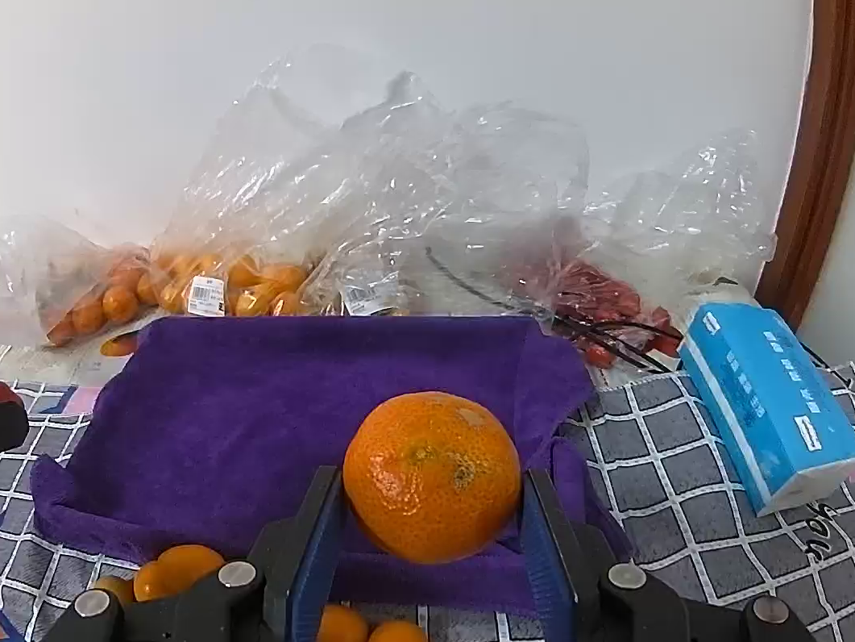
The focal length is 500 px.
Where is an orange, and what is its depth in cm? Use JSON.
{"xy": [433, 467], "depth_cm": 10.4}
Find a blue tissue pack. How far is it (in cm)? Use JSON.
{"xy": [791, 441], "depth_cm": 24.5}
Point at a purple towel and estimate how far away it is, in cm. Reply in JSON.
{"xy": [205, 445], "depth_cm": 32.9}
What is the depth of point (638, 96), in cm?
41.3
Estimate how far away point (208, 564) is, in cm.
21.7
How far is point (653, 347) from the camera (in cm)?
40.2
